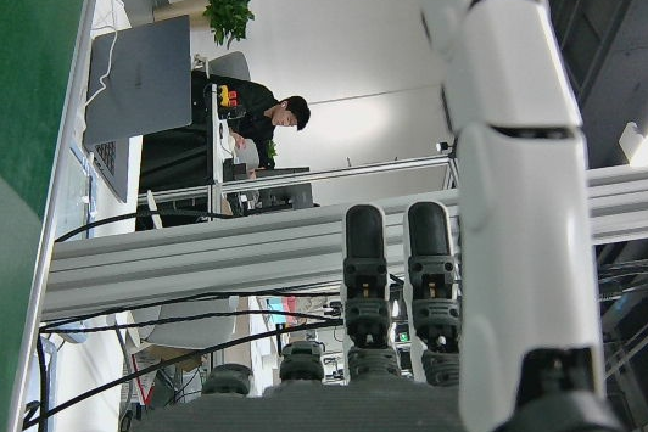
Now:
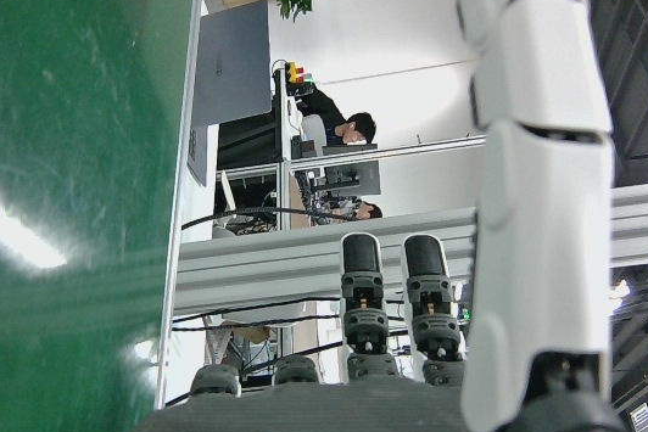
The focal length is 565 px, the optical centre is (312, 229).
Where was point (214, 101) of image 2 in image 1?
[134, 112]
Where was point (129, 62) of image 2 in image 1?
out of view
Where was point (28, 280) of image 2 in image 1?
out of view
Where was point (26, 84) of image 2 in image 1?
out of view
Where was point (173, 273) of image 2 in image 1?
[51, 253]
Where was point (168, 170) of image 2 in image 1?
[48, 147]
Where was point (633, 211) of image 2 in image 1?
hidden
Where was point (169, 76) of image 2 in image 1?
[54, 52]
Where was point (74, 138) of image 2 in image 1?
out of view
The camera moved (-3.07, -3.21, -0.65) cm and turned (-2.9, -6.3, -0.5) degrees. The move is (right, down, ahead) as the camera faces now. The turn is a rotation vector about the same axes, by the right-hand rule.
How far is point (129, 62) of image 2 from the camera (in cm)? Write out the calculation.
Match in image 1: out of view, so can't triangulate
Depth ≈ 31.6 cm
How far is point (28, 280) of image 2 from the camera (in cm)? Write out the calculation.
Match in image 1: out of view, so can't triangulate
Depth ≈ 19.6 cm
